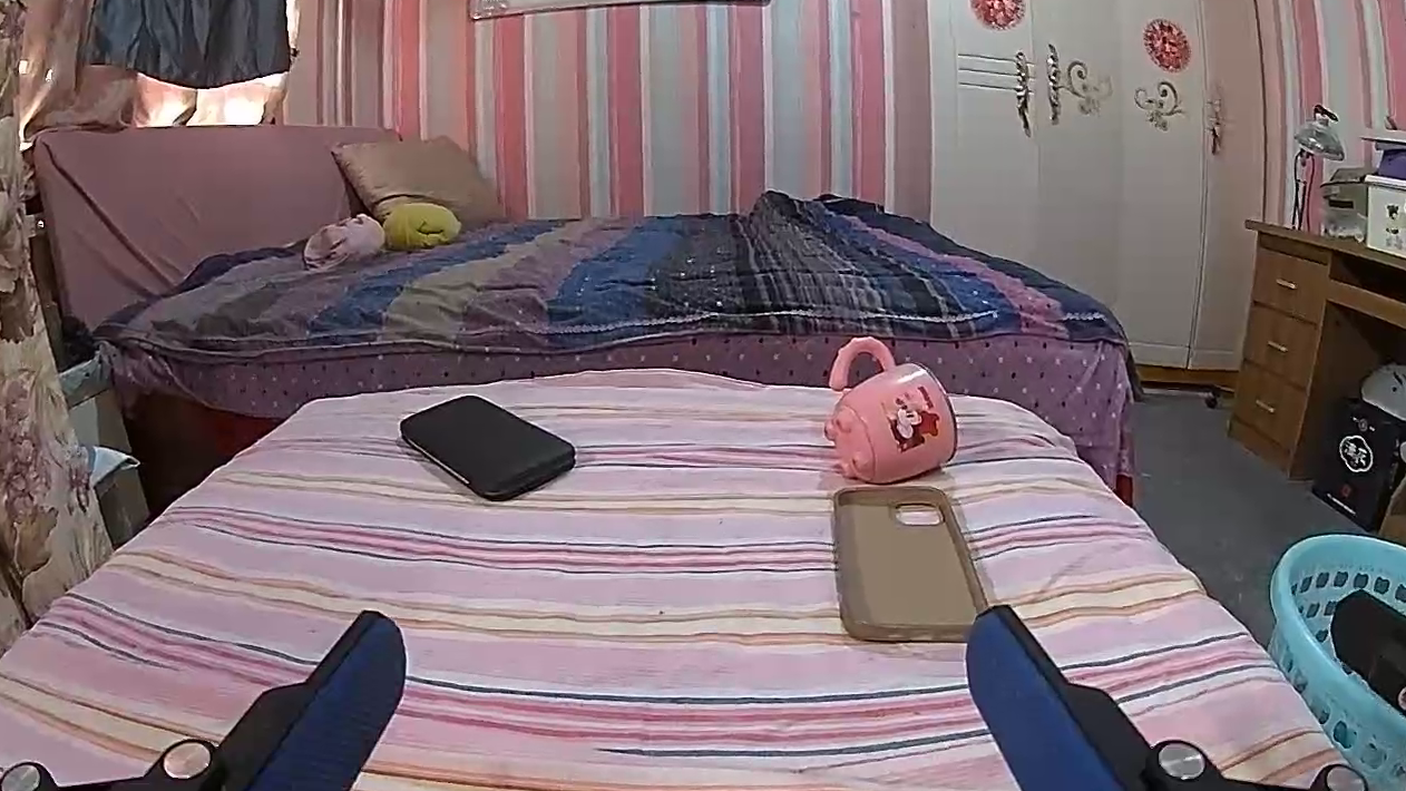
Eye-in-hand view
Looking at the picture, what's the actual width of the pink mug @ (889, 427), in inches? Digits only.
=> 3.3
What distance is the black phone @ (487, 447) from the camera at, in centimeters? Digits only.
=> 50.4
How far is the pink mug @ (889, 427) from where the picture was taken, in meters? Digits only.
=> 0.442
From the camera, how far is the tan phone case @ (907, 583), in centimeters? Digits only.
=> 34.9
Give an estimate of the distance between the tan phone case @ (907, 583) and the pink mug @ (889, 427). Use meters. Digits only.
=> 0.126
